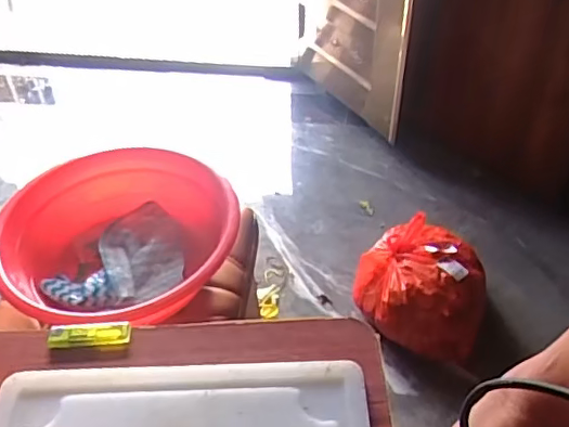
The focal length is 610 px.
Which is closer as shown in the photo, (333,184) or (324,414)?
(324,414)

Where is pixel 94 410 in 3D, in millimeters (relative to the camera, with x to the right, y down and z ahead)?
(-170, 176, 547)

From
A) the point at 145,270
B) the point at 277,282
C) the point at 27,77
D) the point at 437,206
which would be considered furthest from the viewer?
the point at 27,77

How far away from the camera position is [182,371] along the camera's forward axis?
0.568 metres

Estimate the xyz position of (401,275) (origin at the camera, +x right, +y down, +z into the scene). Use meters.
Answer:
(0.221, 0.118, 1.157)

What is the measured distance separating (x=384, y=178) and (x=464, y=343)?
1.960 ft

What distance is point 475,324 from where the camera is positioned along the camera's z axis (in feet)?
3.775

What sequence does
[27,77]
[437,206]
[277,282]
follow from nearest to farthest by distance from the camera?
[277,282] < [437,206] < [27,77]

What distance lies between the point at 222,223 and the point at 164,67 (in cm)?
152.5

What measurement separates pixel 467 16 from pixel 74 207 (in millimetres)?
982

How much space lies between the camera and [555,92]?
121.9 cm

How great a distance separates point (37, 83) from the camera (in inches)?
87.30

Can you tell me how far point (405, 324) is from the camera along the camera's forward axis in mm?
1105

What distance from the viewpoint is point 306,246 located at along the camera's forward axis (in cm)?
144.3

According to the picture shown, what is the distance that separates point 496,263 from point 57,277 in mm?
968

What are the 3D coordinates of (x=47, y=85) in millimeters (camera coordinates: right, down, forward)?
(-864, -468, 2228)

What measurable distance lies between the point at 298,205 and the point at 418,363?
0.550 metres

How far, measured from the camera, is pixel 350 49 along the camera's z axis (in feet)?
6.729

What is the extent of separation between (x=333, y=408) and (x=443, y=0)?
1.011 m

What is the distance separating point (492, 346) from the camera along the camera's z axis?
52.84 inches

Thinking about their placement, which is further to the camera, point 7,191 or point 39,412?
point 7,191

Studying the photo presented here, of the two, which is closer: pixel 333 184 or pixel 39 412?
pixel 39 412

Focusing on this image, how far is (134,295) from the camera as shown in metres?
0.783
